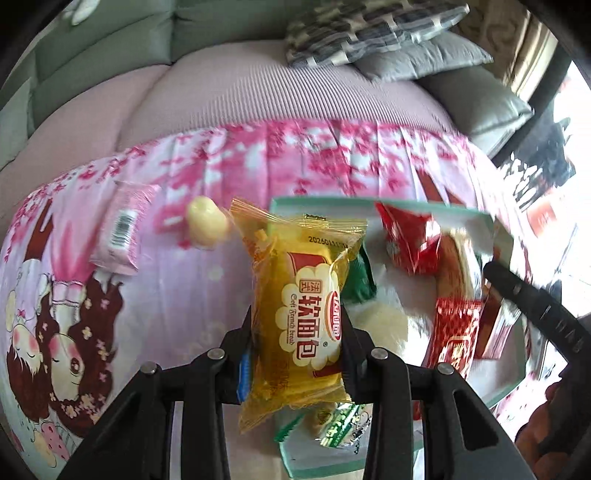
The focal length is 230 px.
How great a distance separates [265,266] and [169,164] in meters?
0.235

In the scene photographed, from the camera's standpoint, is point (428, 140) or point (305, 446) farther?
point (428, 140)

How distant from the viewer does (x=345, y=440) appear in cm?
11.7

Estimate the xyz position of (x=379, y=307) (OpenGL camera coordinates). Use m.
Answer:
(0.056, -0.036, -0.141)

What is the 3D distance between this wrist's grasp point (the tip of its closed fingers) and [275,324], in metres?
0.048

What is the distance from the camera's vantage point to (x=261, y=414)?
0.088 metres

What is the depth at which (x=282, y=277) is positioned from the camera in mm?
88

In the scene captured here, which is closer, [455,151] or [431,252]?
[431,252]

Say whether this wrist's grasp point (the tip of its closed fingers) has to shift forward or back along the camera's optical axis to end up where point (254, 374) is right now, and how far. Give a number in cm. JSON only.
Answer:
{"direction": "back", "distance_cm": 4.3}

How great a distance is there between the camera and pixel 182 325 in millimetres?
167

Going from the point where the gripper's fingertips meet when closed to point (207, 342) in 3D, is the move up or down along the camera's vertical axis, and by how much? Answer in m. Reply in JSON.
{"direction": "down", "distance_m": 0.037}

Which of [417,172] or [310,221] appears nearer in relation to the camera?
[310,221]

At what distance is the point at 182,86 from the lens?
0.318 meters

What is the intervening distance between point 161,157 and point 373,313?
0.300 m

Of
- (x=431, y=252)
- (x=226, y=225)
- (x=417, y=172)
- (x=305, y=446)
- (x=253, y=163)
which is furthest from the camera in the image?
(x=417, y=172)

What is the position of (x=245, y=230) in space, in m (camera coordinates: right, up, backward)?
(-0.023, 0.011, -0.103)

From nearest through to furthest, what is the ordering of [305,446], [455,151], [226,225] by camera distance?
1. [305,446]
2. [226,225]
3. [455,151]

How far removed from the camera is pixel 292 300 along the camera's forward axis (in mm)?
85

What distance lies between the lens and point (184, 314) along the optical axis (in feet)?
0.563

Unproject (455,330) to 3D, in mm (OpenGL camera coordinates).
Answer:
(137, -65, -149)

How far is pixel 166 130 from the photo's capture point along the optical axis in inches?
10.96

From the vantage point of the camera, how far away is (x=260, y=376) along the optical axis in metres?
0.087

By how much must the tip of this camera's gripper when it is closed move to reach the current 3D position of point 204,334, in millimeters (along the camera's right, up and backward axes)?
(-74, -31, -36)

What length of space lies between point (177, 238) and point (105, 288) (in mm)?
97

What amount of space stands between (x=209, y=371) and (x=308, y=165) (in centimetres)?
23.6

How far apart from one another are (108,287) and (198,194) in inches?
5.50

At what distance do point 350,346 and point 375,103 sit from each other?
16.76 inches
